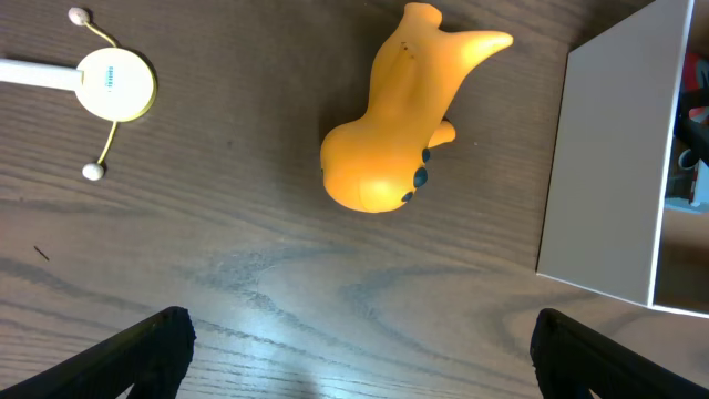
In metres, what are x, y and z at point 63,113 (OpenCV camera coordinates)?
(-0.208, -0.061, 0.251)

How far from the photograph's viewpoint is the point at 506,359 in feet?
0.939

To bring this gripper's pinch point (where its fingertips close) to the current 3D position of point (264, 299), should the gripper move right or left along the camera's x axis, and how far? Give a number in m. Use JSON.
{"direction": "left", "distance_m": 0.068}

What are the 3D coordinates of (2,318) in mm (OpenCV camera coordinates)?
(-243, 81, 245)

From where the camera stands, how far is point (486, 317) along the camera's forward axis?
0.935 feet

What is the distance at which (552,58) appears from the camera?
0.970 ft

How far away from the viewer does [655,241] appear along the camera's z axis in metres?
0.182

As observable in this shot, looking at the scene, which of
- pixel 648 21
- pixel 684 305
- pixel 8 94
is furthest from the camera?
pixel 684 305

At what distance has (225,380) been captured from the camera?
26.1 cm

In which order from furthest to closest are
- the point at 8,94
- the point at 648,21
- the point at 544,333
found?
the point at 8,94 → the point at 648,21 → the point at 544,333

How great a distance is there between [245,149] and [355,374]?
0.188m

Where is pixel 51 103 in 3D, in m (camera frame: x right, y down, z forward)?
(-0.215, -0.068, 0.250)

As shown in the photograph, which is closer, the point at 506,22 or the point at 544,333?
the point at 544,333

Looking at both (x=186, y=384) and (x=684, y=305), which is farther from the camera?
(x=684, y=305)

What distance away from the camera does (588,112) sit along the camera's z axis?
0.257 metres

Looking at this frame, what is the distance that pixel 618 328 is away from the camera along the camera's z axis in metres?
0.298

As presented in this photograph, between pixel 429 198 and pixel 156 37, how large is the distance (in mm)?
235

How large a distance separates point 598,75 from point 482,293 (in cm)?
18.0

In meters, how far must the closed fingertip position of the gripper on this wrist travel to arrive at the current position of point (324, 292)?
0.180

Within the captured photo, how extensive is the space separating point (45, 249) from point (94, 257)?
0.106 ft

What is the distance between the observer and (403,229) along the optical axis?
27.8 centimetres

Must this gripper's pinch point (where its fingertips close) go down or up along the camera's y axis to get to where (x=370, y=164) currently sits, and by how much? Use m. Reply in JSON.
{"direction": "up", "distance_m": 0.054}

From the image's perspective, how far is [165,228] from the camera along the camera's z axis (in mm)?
258

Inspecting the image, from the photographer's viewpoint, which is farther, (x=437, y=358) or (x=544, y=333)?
(x=437, y=358)

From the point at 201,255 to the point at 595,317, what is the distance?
1.044ft

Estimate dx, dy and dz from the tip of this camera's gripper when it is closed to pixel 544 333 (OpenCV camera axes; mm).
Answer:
(47, -1, -7)

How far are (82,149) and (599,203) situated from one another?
0.353 m
